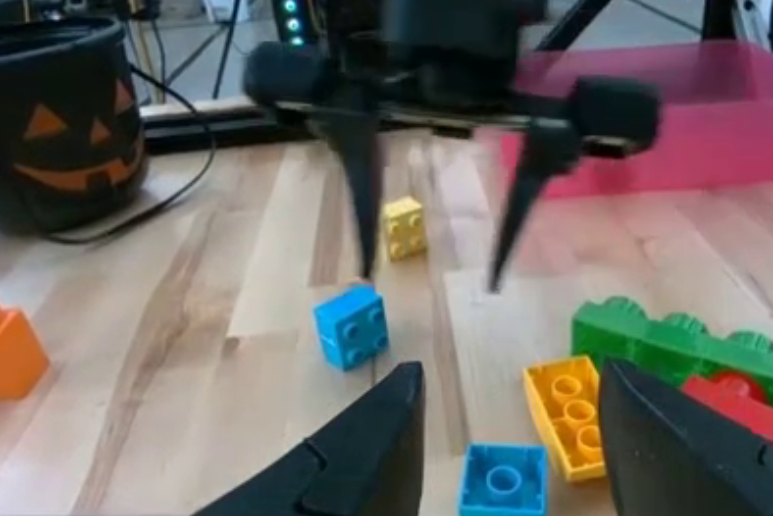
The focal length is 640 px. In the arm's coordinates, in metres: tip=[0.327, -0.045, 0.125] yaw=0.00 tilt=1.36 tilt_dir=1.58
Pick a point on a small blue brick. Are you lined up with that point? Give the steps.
Small blue brick: pixel (350, 324)
Where the gripper would land if lowered straight down: below the image
Gap right in the image ~ -0.074 m
Gap up in the image ~ 0.181 m
Image right, in the arm's axes = (cos(yaw), sin(yaw)) = (cos(0.00), sin(0.00)) = (1.000, 0.000)
Image up, in the arm's axes = (-sin(yaw), cos(yaw)) = (0.000, 1.000)
Move = gap right * image right + gap up * image up = -0.074 * (1.000, 0.000) + 0.181 * (0.000, 1.000) = (-0.074, 0.181) m
New position = tip + move = (0.327, -0.045) + (-0.074, 0.181) = (0.253, 0.136) m
Distance to move = sqrt((-0.074)**2 + 0.181**2) = 0.196 m
Lined up (within 0.02 m)? 0.196 >= 0.02, so no
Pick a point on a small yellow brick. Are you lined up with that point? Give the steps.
Small yellow brick: pixel (405, 226)
Where the gripper would land if lowered straight down: below the image
Gap right in the image ~ -0.054 m
Gap up in the image ~ 0.293 m
Image right, in the arm's axes = (cos(yaw), sin(yaw)) = (cos(0.00), sin(0.00)) = (1.000, 0.000)
Image up, in the arm's axes = (-sin(yaw), cos(yaw)) = (0.000, 1.000)
Move = gap right * image right + gap up * image up = -0.054 * (1.000, 0.000) + 0.293 * (0.000, 1.000) = (-0.054, 0.293) m
New position = tip + move = (0.327, -0.045) + (-0.054, 0.293) = (0.273, 0.248) m
Distance to move = sqrt((-0.054)**2 + 0.293**2) = 0.298 m
Lined up (within 0.02 m)? 0.298 >= 0.02, so no
